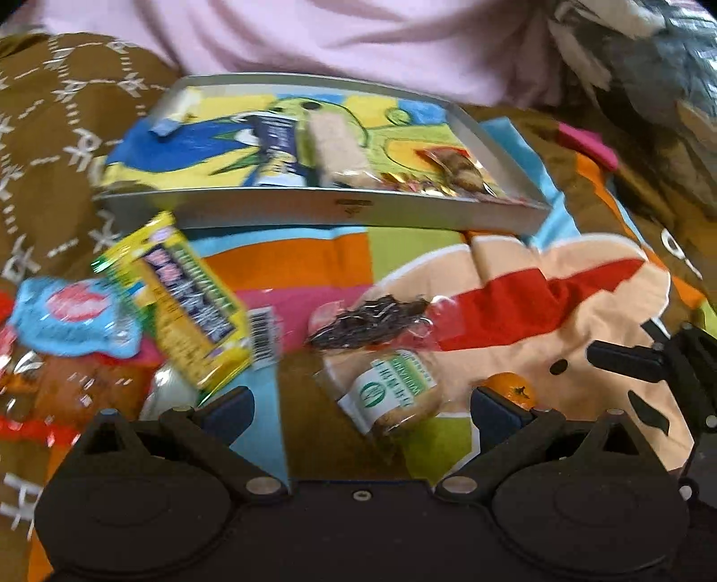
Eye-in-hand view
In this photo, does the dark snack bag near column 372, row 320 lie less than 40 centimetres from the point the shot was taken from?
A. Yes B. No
A.
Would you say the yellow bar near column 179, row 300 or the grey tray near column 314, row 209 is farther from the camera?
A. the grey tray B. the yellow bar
A.
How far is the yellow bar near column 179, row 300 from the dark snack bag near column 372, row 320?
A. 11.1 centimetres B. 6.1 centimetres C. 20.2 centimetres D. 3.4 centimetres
A.
